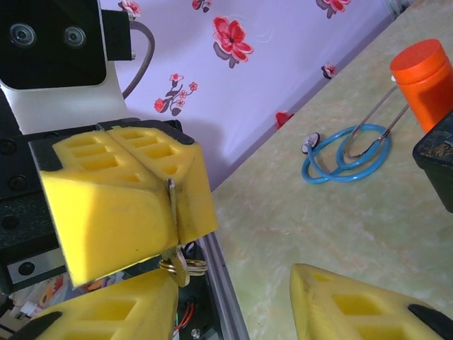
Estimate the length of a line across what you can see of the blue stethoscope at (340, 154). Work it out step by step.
Actual size ≈ 16.1 cm
Edge pixels: (302, 176), (396, 122)
Apparent size = √((396 − 302)² + (176 − 122)²) = 108 px
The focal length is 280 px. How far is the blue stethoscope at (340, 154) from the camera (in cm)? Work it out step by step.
Depth = focal length × actual size ÷ apparent size = 280 × 16.1 ÷ 108 = 41.7 cm
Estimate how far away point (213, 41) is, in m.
0.65
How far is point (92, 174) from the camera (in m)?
0.07
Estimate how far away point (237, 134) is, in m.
0.74
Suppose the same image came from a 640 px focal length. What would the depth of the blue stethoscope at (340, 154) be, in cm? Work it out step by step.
Depth = focal length × actual size ÷ apparent size = 640 × 16.1 ÷ 108 = 95.4 cm
